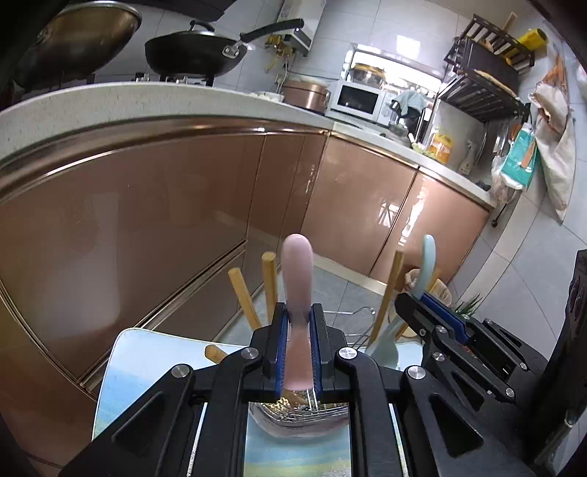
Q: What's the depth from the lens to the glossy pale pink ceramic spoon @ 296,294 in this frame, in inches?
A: 4.2 in
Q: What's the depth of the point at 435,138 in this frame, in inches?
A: 44.3 in
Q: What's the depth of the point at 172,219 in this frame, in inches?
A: 12.8 in
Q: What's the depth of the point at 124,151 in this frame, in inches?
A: 7.3 in
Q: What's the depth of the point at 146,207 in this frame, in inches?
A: 10.3 in
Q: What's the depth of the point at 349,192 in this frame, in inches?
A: 41.1 in
